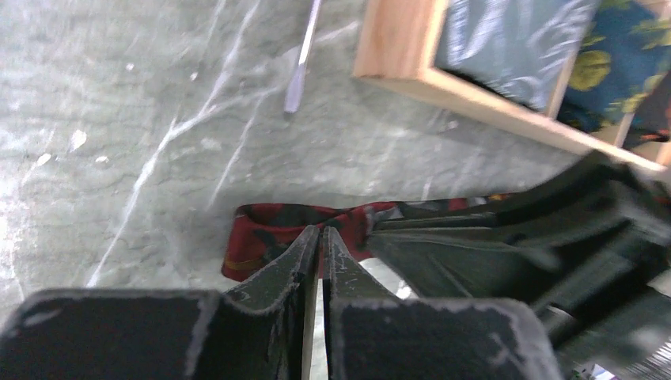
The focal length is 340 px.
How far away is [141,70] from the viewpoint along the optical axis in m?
0.13

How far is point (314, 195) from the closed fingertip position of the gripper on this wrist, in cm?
4.2

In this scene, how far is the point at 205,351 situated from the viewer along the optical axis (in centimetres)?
3.2

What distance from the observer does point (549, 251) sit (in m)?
0.14

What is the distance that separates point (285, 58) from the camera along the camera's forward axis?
0.522ft

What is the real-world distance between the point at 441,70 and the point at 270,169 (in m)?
0.09

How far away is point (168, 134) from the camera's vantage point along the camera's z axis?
5.59 inches

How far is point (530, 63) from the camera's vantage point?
15.6 cm

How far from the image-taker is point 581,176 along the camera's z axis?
149mm

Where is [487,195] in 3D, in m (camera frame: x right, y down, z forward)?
(0.123, 0.002, 0.273)

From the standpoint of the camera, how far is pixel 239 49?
0.15 meters

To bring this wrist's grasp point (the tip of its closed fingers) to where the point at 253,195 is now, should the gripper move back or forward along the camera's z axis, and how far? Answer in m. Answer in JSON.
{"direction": "forward", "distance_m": 0.020}

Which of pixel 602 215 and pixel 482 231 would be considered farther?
pixel 482 231

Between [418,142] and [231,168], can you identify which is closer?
[231,168]

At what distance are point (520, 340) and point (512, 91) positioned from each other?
157mm

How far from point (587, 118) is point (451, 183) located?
0.10m

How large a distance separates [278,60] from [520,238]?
13.3 cm

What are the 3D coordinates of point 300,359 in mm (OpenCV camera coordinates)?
(-8, 41, 84)

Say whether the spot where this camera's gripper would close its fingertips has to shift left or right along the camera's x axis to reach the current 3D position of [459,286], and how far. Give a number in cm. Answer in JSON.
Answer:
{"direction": "right", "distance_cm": 6.9}

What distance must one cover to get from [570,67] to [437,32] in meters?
0.12

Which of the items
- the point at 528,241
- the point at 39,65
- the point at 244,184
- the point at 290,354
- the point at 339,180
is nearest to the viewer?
the point at 290,354

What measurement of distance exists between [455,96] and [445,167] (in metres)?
0.08

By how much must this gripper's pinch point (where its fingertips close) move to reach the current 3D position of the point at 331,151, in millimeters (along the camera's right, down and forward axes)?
(4, -39, 36)

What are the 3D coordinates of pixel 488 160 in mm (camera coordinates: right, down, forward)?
(118, -24, 262)

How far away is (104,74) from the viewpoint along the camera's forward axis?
12.5 cm

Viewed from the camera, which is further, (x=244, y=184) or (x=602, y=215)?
(x=244, y=184)

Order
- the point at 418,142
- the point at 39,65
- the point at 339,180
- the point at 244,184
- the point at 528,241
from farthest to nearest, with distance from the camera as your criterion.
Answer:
the point at 418,142 > the point at 339,180 > the point at 244,184 > the point at 528,241 > the point at 39,65
